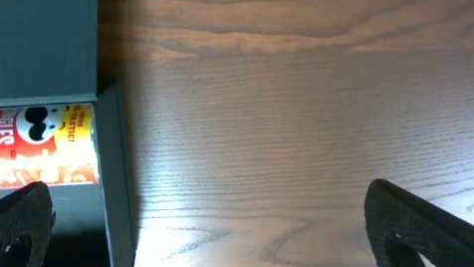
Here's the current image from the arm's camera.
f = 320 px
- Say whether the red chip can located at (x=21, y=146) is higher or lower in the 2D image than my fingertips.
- Higher
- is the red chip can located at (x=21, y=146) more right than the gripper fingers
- Nope
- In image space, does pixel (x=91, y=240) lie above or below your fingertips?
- Below
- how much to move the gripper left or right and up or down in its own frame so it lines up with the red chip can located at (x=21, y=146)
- Left: 12.7 centimetres and down: 6.0 centimetres
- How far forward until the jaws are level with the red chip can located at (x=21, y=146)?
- Roughly 11.3 centimetres
